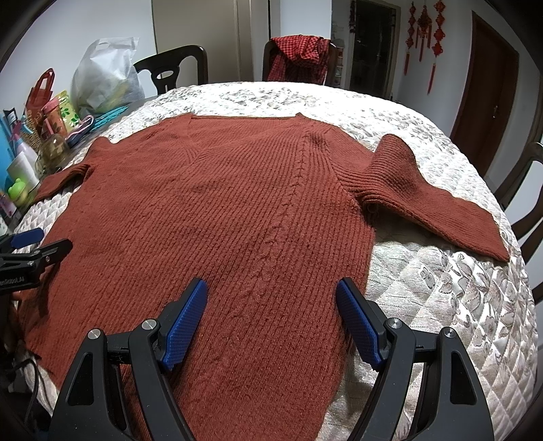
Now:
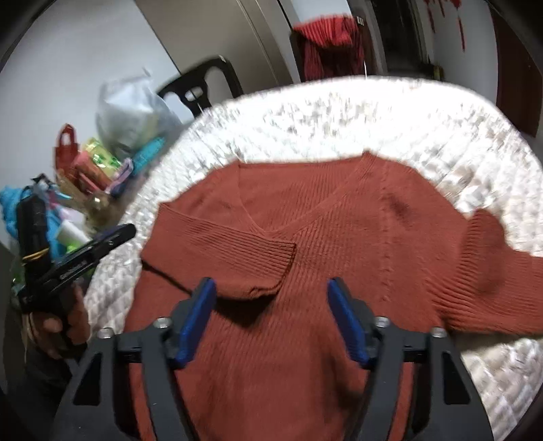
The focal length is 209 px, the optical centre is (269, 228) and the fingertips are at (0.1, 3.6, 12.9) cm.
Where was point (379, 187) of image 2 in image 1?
[303, 131]
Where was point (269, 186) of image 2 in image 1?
[213, 127]
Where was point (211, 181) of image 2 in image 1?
[165, 124]
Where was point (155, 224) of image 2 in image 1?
[106, 150]
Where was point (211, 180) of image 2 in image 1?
[165, 124]
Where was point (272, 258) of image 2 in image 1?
[204, 160]
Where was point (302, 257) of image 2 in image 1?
[230, 160]
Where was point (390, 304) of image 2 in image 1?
[304, 188]
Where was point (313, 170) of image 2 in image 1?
[251, 121]
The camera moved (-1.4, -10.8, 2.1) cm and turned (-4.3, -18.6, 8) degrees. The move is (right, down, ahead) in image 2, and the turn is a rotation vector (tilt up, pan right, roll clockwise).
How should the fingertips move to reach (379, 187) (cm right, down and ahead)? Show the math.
Match in image 1: (303, 131)
Lens distortion: too large to triangulate
Depth ≈ 18.5 cm
Right of the camera ≈ 11.0 cm
Down from the camera ≈ -4.1 cm
From the fingertips = (right, down, depth) - fingertips = (11.0, -4.1, 18.5) - (0.1, 3.6, 12.9) = (10.9, -7.7, 5.6) cm
Would the fingertips close on that exact spot? no
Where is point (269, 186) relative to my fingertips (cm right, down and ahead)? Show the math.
Match in image 1: (213, 127)
Lens distortion: too large to triangulate
Depth ≈ 25.0 cm
Right of the camera = (x - centre x) × depth / focal length = (269 - 269) × 25.0 / 209 = 0.0 cm
Down from the camera = (y - centre y) × depth / focal length = (186 - 228) × 25.0 / 209 = -5.0 cm
From the fingertips = (right, down, depth) - fingertips = (0.0, -5.0, 25.0) - (0.1, 3.6, 12.9) = (-0.1, -8.6, 12.1) cm
Would the fingertips close on that exact spot? no
